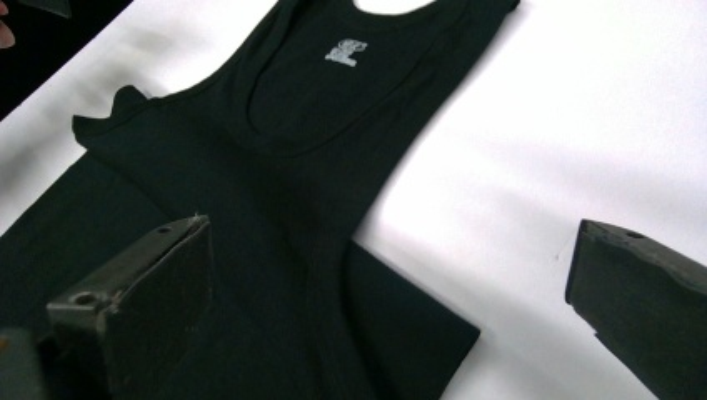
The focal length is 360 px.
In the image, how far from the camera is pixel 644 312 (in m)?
0.070

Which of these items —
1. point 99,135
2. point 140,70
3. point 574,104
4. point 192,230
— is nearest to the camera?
point 192,230

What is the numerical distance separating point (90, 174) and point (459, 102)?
319 millimetres

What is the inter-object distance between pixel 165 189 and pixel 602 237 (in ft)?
0.902

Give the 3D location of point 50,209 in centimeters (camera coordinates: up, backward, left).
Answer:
(-0.8, -31.6, 26.6)

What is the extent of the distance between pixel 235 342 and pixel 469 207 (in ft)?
0.459

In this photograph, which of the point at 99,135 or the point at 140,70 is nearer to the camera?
the point at 99,135

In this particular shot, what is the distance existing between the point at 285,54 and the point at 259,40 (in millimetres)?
41

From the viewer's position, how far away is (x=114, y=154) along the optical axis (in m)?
0.307

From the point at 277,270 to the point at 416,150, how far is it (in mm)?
104

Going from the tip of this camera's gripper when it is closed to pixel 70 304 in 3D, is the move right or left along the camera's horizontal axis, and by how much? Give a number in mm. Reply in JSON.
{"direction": "left", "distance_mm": 51}

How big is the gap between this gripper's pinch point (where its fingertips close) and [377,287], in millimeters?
73

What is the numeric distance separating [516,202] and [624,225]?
4.4 cm

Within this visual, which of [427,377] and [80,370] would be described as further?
[427,377]

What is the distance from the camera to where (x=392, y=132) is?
218mm

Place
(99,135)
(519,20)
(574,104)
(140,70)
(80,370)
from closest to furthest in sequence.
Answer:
(80,370) → (574,104) → (519,20) → (99,135) → (140,70)

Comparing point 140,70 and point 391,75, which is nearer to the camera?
point 391,75

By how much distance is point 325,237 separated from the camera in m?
0.201

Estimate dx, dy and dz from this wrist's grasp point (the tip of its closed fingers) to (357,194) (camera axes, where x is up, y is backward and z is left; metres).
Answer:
(0.010, -0.094, 0.006)

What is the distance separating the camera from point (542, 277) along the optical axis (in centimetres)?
15.6

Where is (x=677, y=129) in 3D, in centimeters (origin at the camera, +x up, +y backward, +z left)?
(3.2, -16.4, -14.8)

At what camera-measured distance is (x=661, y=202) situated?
0.153 meters

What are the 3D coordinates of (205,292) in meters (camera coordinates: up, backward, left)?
(-0.021, -0.082, 0.033)

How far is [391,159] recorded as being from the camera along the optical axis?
0.209m

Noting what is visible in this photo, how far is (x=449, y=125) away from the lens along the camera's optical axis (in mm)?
211

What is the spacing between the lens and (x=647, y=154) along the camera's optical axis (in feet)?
0.537

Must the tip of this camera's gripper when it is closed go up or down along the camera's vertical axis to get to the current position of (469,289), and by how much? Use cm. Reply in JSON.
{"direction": "down", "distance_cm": 3.4}
